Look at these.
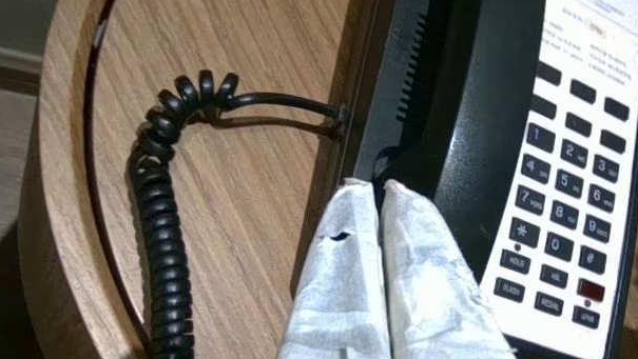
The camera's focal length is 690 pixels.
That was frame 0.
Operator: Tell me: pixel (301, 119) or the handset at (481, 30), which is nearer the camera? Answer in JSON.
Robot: {"value": "handset at (481, 30)"}
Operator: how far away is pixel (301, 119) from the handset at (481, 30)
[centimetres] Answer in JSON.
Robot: {"value_cm": 9.1}
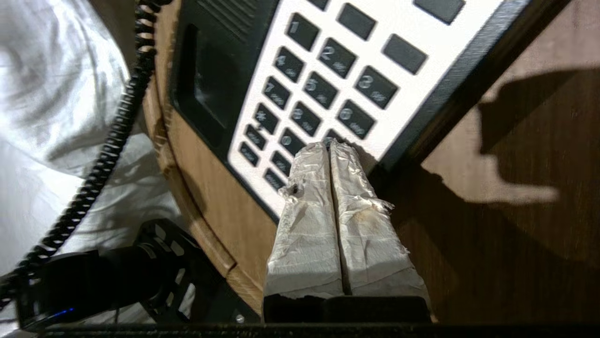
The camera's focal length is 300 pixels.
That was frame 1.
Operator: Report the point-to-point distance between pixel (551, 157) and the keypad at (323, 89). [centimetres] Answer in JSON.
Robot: {"value_cm": 9.7}
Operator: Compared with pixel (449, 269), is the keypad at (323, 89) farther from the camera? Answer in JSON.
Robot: {"value": false}
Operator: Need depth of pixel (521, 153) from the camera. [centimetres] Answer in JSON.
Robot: {"value_cm": 12.6}
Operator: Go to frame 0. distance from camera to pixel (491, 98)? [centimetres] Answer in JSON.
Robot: {"value_cm": 25.9}
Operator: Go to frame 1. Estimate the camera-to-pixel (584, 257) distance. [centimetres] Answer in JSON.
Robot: {"value_cm": 12.0}
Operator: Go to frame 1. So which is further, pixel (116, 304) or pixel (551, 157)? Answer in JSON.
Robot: {"value": "pixel (116, 304)"}
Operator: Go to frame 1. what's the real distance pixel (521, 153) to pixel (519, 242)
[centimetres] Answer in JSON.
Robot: {"value_cm": 4.0}
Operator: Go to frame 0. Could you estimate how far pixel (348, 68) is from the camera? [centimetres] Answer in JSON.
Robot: {"value_cm": 32.0}
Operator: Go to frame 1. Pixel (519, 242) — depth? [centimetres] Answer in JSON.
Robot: {"value_cm": 13.2}
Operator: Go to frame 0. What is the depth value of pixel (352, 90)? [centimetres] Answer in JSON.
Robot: {"value_cm": 30.0}
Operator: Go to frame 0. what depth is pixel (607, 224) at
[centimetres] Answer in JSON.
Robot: {"value_cm": 32.2}
